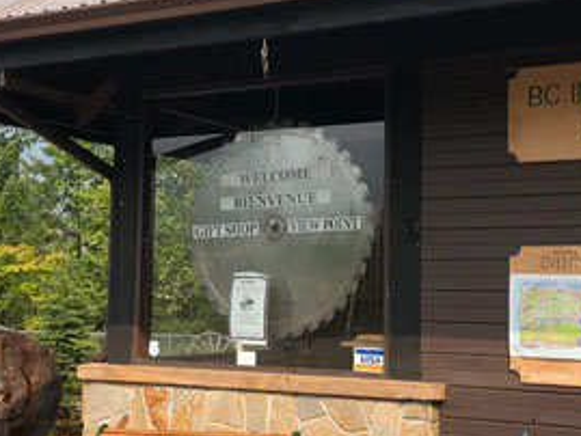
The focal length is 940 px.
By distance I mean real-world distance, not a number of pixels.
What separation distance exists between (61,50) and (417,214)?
255 centimetres

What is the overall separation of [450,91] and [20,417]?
7.32 metres

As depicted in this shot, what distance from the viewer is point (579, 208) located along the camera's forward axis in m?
5.46

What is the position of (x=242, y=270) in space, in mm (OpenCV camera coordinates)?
(-340, 378, 6649)

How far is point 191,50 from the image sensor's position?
682cm

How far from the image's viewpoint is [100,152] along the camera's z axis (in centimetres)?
2178

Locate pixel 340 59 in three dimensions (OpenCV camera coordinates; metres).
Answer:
(0.32, -1.05, 6.30)

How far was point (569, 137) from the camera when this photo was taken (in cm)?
552

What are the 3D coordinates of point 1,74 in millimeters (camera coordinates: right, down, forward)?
(-2064, -1021, 6671)

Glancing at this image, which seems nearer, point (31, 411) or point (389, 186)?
point (389, 186)

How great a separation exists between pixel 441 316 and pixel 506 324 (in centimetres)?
40

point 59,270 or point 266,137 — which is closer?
point 266,137

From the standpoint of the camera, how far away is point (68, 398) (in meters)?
13.8

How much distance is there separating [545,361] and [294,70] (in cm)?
255

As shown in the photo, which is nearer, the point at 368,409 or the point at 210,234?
the point at 368,409

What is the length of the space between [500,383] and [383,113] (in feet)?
6.15

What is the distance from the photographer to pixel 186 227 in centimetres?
691

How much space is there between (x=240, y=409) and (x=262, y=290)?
852 mm

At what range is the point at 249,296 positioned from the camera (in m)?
6.59

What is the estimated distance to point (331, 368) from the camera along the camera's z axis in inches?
239

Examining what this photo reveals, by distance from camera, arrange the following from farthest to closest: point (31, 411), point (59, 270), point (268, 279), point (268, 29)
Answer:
point (59, 270), point (31, 411), point (268, 279), point (268, 29)

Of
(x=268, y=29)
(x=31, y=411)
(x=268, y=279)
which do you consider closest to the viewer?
(x=268, y=29)

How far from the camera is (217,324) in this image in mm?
6692
